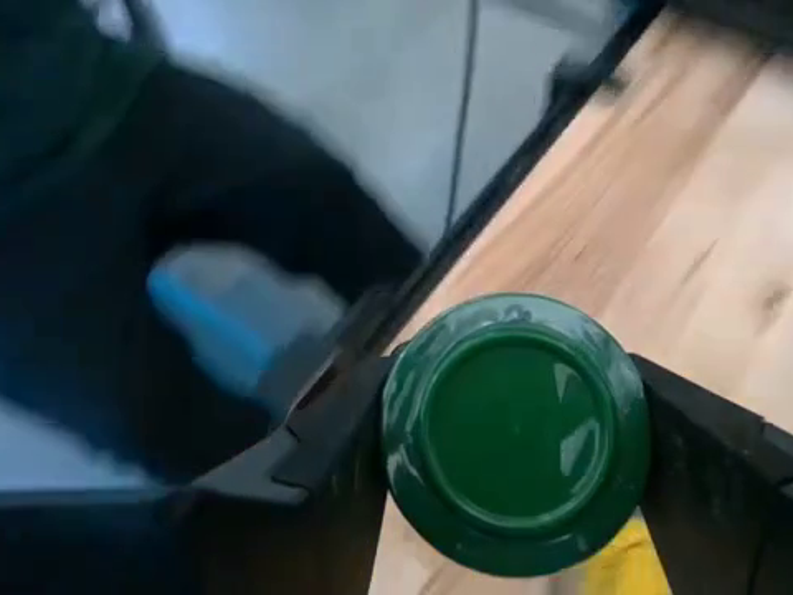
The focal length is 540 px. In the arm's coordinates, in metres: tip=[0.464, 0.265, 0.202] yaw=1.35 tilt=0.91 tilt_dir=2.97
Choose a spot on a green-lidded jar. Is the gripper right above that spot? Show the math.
Green-lidded jar: at (516, 425)
Going straight down, the gripper lands at: (505, 386)
Offset right in the picture ≈ 0.001 m
Offset up in the picture ≈ -0.016 m
Picture right, in the arm's axes = (cos(yaw), sin(yaw)) = (cos(1.35), sin(1.35)) = (0.219, 0.976)
Picture up, in the arm's axes = (-sin(yaw), cos(yaw)) = (-0.976, 0.219)
Move = offset right × picture right + offset up × picture up = 0.001 × (0.219, 0.976) + (-0.016) × (-0.976, 0.219) = (0.016, -0.003) m
Target = tip + move = (0.464, 0.265) + (0.016, -0.003) = (0.480, 0.262) m
Length of the move = √(0.016² + (-0.003)²) = 0.016 m
Lined up (within 0.02 m)? 0.016 < 0.02, so yes
